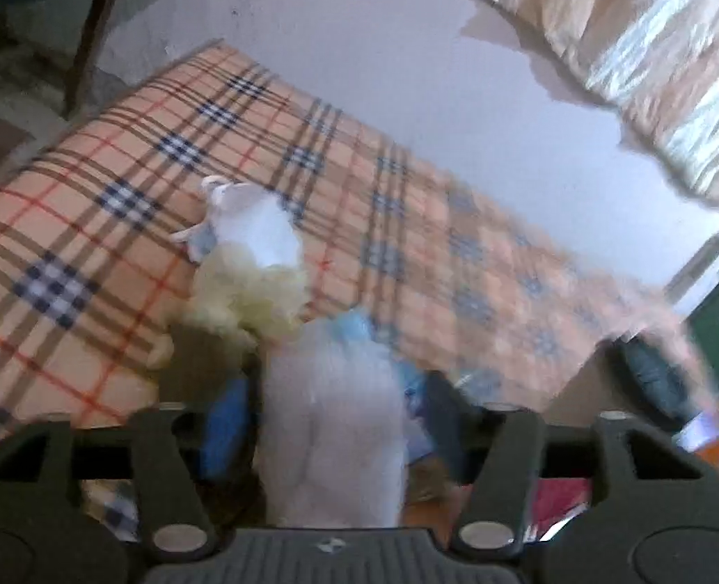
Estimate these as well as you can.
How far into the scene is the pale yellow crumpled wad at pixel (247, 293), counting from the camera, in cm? The pale yellow crumpled wad at pixel (247, 293) sits about 27.5 centimetres away.
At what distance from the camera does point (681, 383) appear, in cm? The camera is 30.0 centimetres from point (681, 383).
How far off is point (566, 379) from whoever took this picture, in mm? 477 millimetres.
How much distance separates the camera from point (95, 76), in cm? Somewhere near 106.2 centimetres.
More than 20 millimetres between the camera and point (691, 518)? yes
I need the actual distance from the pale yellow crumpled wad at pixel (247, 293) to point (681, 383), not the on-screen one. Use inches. My estimate is 11.2 inches.
